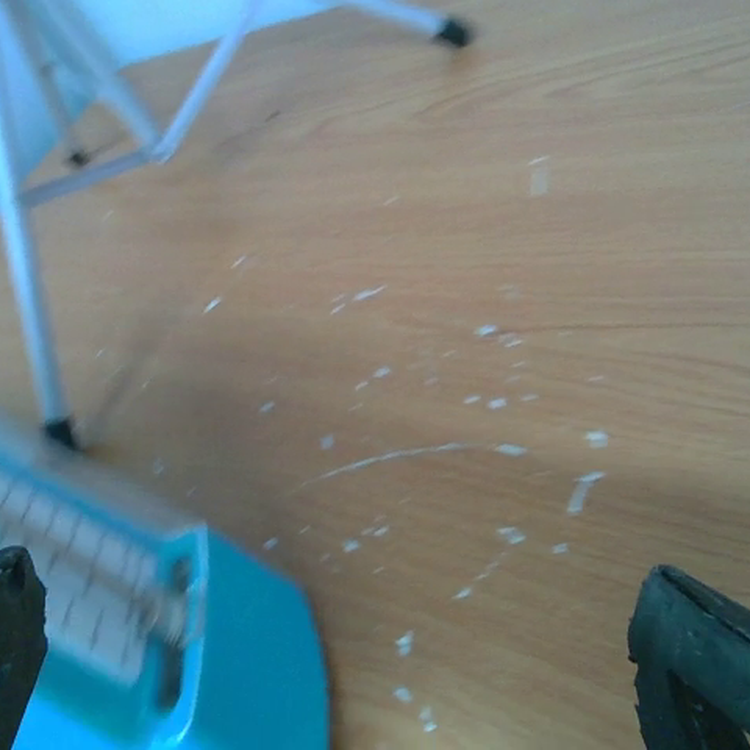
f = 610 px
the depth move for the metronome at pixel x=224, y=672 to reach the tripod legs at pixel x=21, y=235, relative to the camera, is farther
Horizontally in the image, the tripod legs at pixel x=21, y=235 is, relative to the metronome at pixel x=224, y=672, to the left.
